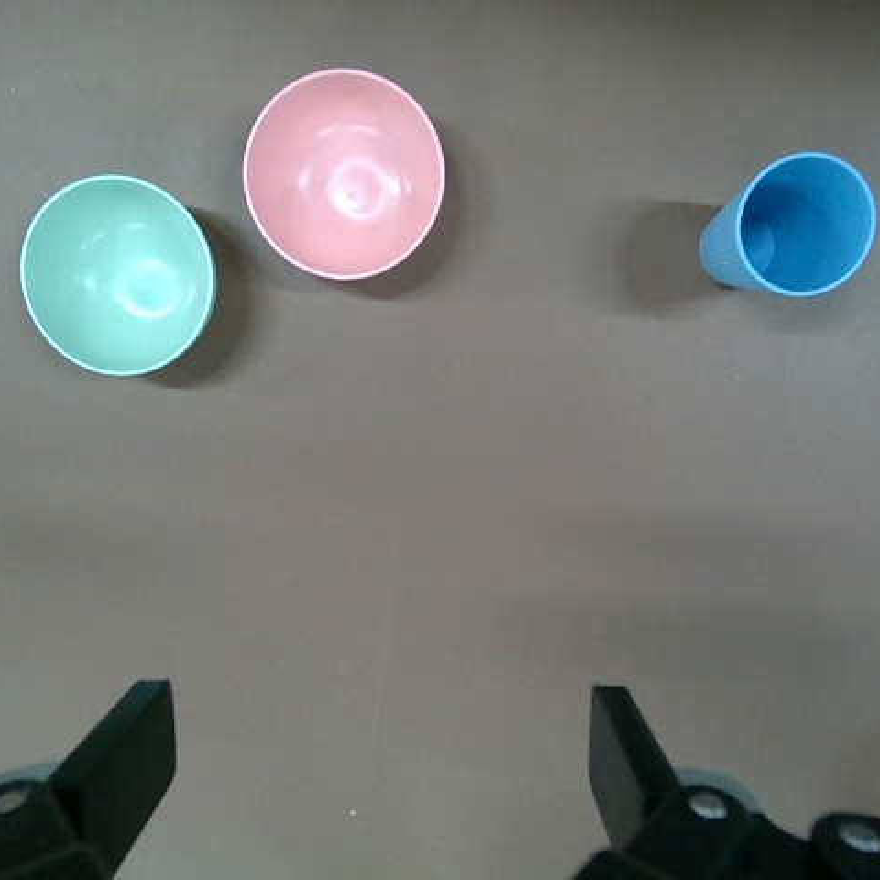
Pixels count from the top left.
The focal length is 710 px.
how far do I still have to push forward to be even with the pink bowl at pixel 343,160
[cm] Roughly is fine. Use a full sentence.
The gripper's remaining advance to be level with the pink bowl at pixel 343,160 is 38 centimeters.
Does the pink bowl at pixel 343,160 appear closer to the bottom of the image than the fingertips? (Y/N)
N.
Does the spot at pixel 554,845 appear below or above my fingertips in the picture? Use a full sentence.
In the picture, the spot at pixel 554,845 is below the fingertips.
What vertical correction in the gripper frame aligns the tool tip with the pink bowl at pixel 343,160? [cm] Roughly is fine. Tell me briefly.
The gripper should go 22 centimeters up.
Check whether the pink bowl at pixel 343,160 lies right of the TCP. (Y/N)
N
